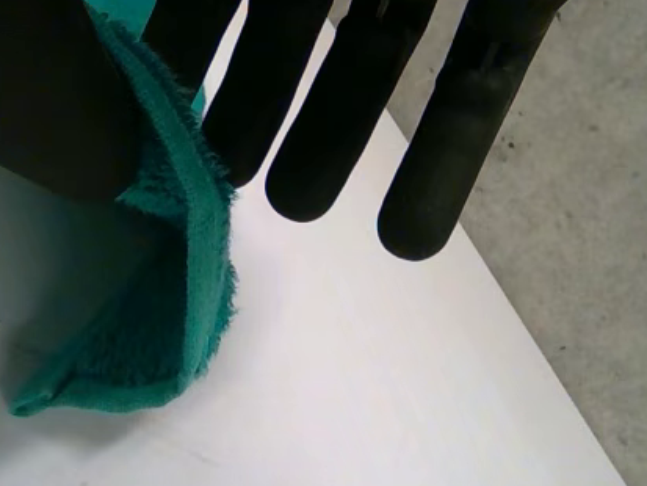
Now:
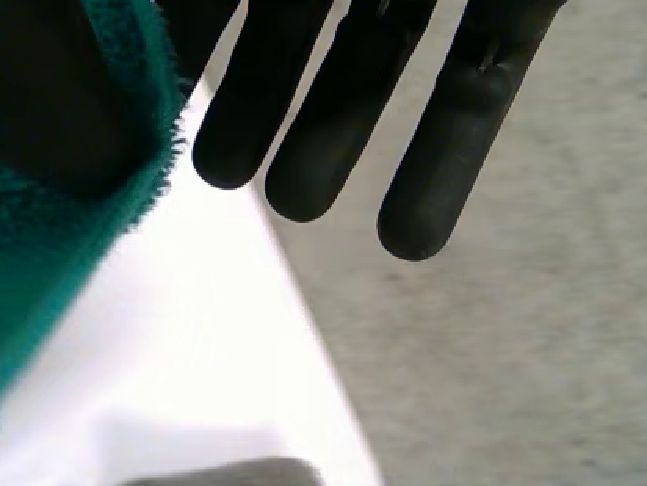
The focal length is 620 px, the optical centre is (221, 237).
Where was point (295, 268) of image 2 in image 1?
[533, 322]
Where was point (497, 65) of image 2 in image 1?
on the gripper
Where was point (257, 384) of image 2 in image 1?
[556, 468]
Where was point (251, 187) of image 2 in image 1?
[467, 232]
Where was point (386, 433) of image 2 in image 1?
out of view
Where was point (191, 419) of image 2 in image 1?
out of view
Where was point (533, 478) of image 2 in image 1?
out of view
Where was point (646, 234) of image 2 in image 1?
out of view
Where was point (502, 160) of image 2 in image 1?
out of view
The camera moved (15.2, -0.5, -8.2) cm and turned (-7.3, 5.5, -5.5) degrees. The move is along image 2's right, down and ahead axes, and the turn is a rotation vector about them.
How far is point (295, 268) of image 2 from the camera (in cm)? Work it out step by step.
In image 1: (533, 322)
Lens distortion: small
Without the rotation = (533, 322) rotated by (7.3, -5.5, 5.5) degrees = (453, 266)
Shift in x = 453 - 295 = 158 px
Pixels from centre = 453 - 221 = 232 px
Depth = (focal length · move right - pixels from centre · move ahead) / shift = (620 · 15.2 - 232 · (-8.2)) / 158 = (9424 - (-1902.4)) / 158 = 11326.4 / 158 = 71.7 cm
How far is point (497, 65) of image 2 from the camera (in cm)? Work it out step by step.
In image 1: it moves with the camera, so can't triangulate
Estimated depth ≈ 11.4 cm
